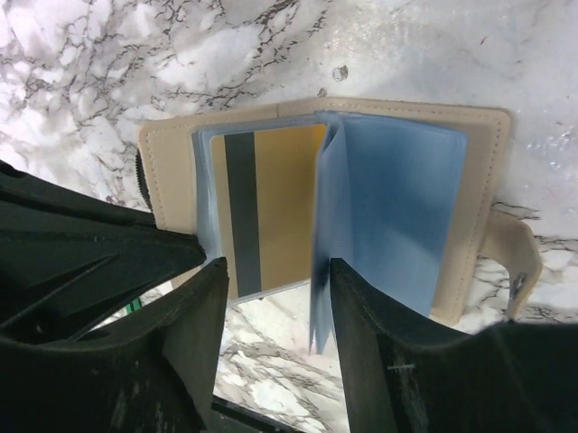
Is the tan card holder at [480, 230] leftward or rightward of the gripper?
=> Right, as far as I can tell.
